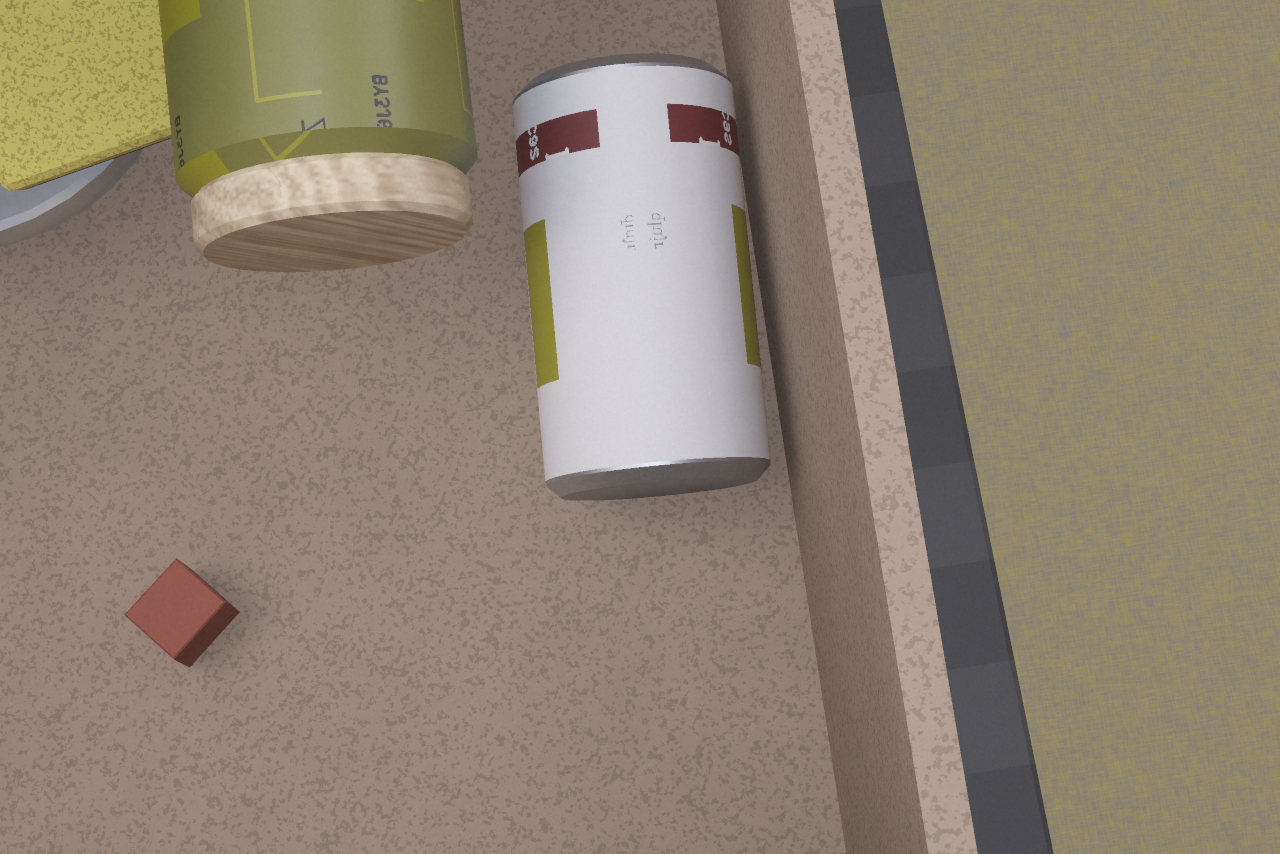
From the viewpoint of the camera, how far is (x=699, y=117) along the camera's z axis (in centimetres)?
54.6

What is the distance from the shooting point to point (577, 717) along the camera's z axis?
1.890ft

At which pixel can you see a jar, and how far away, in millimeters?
(320, 129), 472 millimeters

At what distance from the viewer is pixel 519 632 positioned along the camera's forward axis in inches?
22.93

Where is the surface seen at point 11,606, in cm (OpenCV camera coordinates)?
(-19.2, 5.5, 58.5)

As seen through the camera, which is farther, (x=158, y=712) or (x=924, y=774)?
(x=158, y=712)

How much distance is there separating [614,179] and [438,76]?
6.7 cm

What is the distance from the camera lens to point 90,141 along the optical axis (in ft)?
1.748

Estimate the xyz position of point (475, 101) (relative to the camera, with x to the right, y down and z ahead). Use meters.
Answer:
(-0.054, -0.106, 0.625)

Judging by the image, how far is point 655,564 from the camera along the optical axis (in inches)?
23.12

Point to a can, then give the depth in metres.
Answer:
(639, 279), 0.533 metres

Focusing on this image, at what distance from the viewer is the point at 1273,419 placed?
1.508 meters

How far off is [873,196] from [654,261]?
0.114 m

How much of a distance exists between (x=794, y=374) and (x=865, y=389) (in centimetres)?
11.4

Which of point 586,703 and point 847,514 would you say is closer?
point 847,514

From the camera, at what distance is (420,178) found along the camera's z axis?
1.591 ft

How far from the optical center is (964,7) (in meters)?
1.595

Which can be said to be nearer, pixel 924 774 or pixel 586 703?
pixel 924 774

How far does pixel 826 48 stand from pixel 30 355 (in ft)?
0.954
